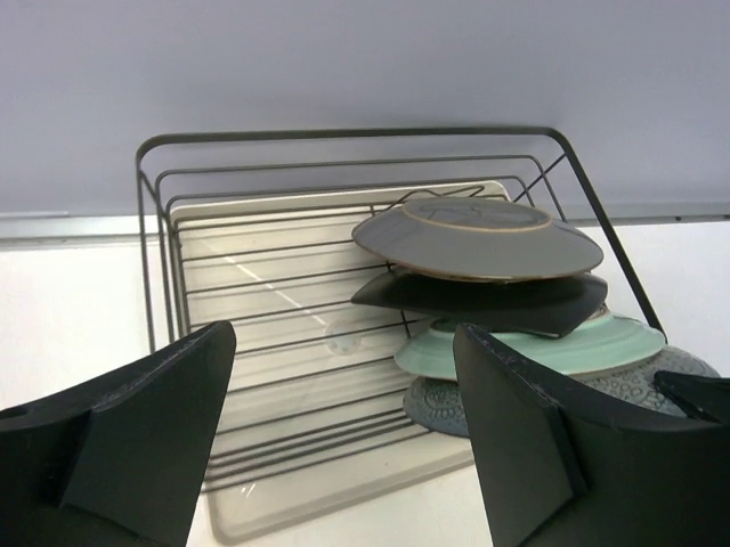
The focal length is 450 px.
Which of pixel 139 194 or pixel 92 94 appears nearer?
pixel 92 94

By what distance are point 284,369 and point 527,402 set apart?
336mm

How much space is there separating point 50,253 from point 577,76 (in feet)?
1.63

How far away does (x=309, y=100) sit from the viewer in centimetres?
34.9

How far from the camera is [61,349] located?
38.8cm

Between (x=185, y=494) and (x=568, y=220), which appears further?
(x=568, y=220)

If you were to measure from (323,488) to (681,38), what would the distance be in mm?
463

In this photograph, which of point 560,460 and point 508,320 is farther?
point 508,320

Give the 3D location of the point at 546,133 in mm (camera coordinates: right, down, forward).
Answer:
(184, -145, 436)

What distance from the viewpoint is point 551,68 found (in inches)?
14.00

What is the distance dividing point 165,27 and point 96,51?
50 millimetres

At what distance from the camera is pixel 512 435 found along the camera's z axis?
10.0 cm

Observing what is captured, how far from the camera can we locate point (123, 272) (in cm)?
42.2

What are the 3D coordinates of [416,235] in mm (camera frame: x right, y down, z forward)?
(45, -36, 355)

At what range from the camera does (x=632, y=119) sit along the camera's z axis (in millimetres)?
441

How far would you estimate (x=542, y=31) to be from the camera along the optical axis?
0.32m

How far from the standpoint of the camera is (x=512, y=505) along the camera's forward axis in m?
0.10
